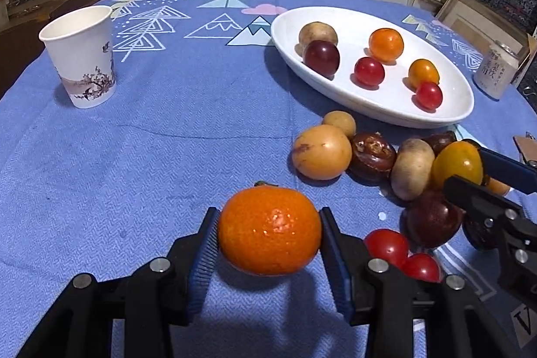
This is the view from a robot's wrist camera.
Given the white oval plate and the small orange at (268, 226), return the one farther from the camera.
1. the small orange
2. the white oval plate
2
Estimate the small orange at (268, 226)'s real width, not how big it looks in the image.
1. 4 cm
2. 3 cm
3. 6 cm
1
